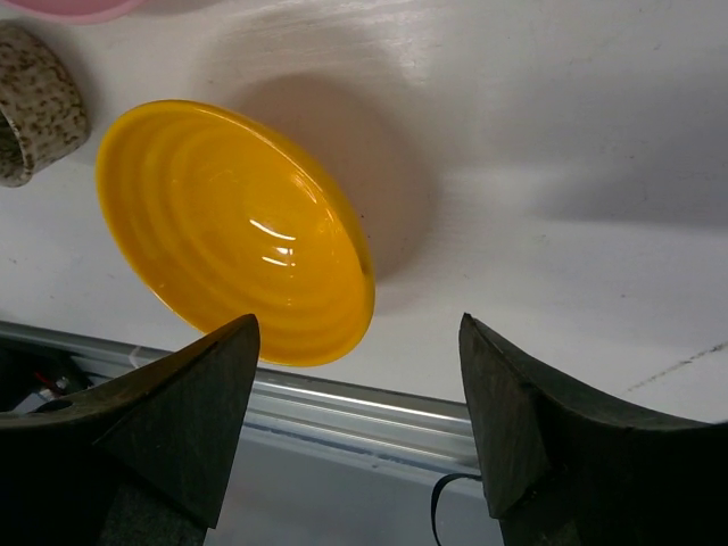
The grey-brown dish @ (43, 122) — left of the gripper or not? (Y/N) Y
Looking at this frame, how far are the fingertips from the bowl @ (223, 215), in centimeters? Approx. 10.4 cm
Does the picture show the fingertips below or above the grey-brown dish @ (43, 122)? Below
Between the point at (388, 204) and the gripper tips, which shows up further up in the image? The point at (388, 204)
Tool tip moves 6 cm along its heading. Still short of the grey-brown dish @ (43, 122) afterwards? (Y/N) Y
